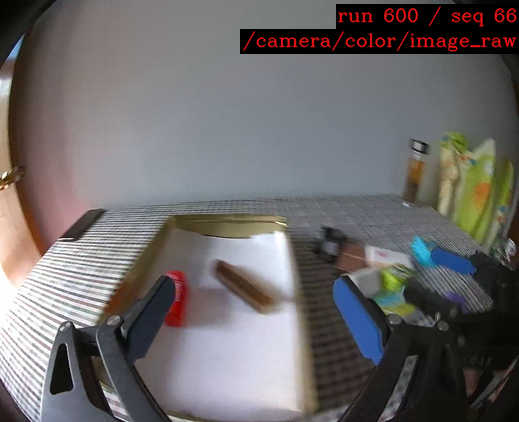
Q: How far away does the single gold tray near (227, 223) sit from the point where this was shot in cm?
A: 32.0
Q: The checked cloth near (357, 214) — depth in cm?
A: 42.8
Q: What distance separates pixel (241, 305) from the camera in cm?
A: 21.3
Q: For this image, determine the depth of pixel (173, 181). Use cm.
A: 47.5
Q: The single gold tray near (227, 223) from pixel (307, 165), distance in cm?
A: 29.1
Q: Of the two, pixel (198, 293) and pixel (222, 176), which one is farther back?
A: pixel (222, 176)
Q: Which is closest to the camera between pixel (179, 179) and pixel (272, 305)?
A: pixel (272, 305)
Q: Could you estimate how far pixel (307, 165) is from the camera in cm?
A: 49.0
